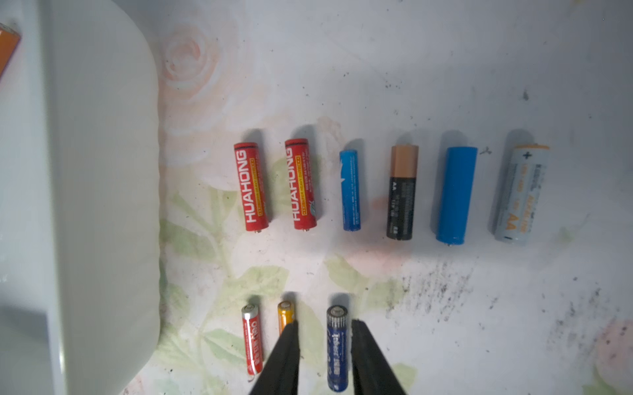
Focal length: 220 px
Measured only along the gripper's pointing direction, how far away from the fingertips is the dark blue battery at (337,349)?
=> Approximately 2.2 cm
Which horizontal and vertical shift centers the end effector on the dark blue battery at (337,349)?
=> Right: 1.1 cm; down: 4.9 cm
